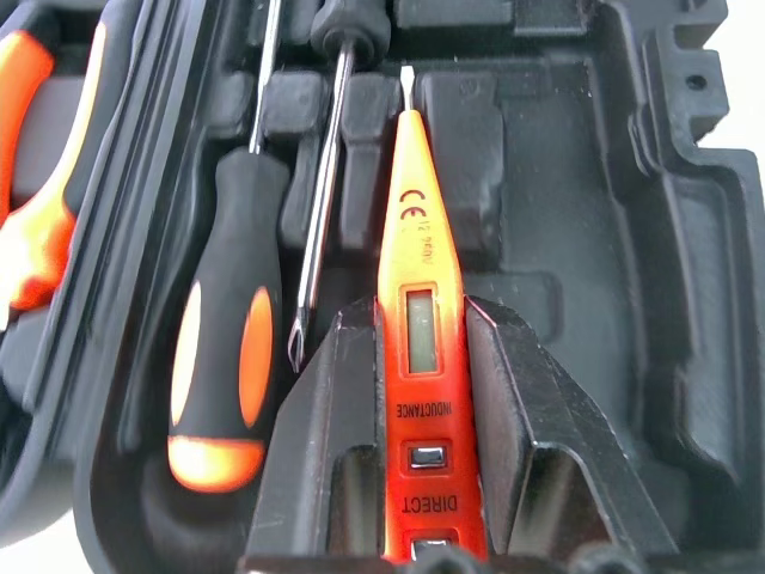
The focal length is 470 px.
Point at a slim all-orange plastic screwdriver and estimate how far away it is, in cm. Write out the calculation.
Location: (421, 360)
Opposite edges: (378, 315), (463, 312)
Size in the image = √((463 - 378)² + (315 - 312)²) = 85 px
Real size ≈ 1.6 cm
Distance = focal length × real size / size in the image = 470 × 1.6 / 85 = 8.8 cm
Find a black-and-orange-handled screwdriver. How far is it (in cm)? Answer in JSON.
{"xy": [228, 347], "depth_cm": 10.7}
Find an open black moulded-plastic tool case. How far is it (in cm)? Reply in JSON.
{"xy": [669, 239], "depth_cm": 10.7}
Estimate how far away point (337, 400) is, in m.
0.064
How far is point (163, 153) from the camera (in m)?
0.123
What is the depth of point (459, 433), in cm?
8.1
